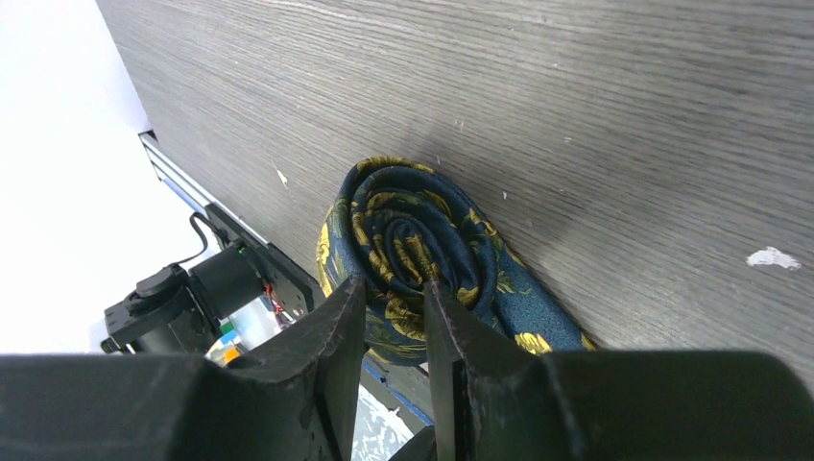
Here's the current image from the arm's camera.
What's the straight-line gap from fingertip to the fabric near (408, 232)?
About 2.7 cm from the fabric near (408, 232).

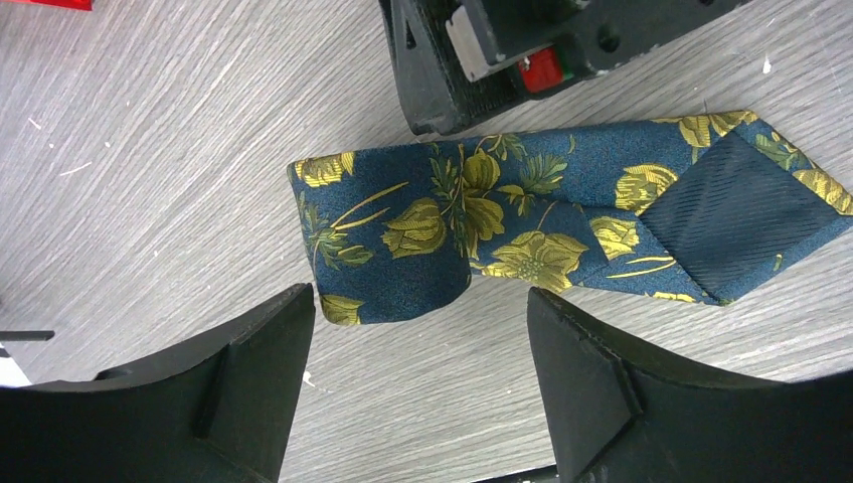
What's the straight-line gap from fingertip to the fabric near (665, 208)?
About 9.6 cm from the fabric near (665, 208).

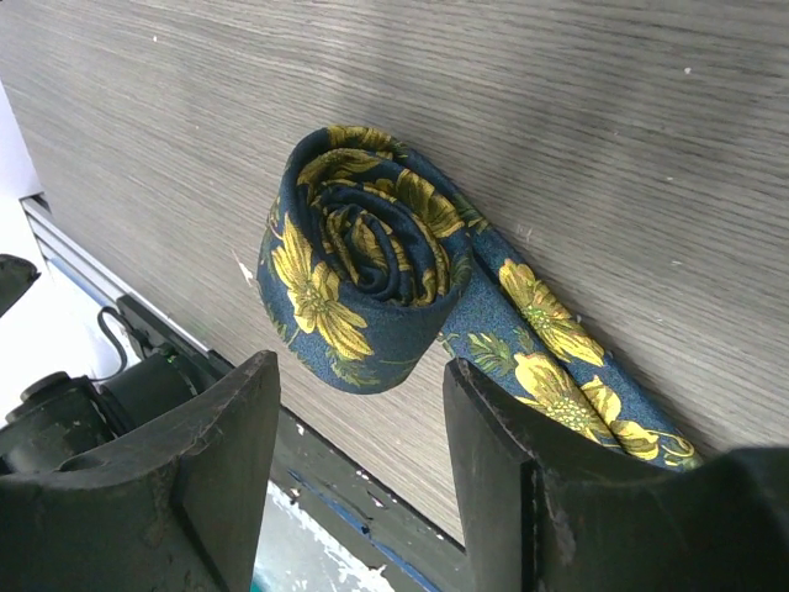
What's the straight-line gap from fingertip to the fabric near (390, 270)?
About 3.2 cm from the fabric near (390, 270).

